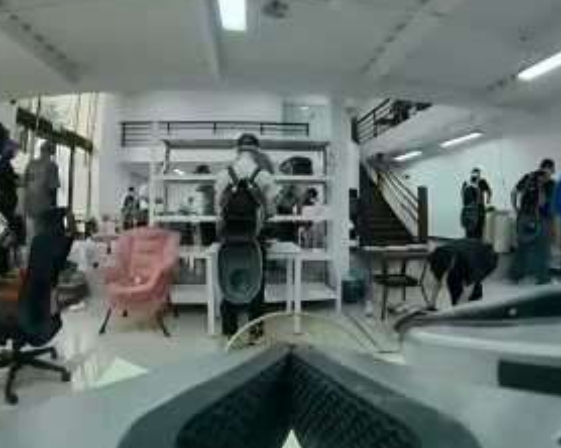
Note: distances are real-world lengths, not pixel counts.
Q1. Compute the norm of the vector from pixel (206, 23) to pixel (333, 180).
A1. Around 205 centimetres.

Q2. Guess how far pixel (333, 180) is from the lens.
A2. Around 335 centimetres.

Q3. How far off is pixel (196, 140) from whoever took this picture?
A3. Around 305 centimetres.

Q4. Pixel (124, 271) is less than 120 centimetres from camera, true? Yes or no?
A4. No.

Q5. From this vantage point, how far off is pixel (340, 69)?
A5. Around 346 centimetres.

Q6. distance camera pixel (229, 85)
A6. Around 345 centimetres.

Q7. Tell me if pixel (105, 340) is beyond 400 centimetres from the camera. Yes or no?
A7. No.

